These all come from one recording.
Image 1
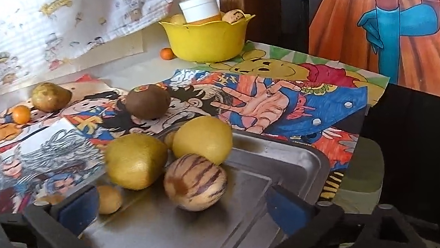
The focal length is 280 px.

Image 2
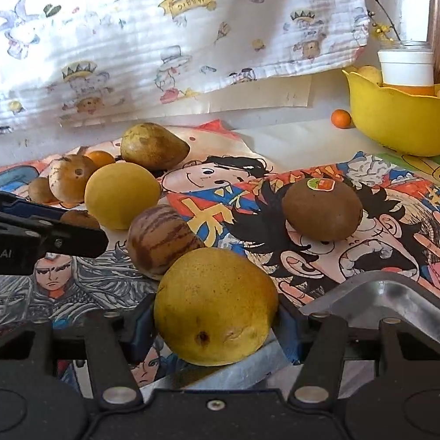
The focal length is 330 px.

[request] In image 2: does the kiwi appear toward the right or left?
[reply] right
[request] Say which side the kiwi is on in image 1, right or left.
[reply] left
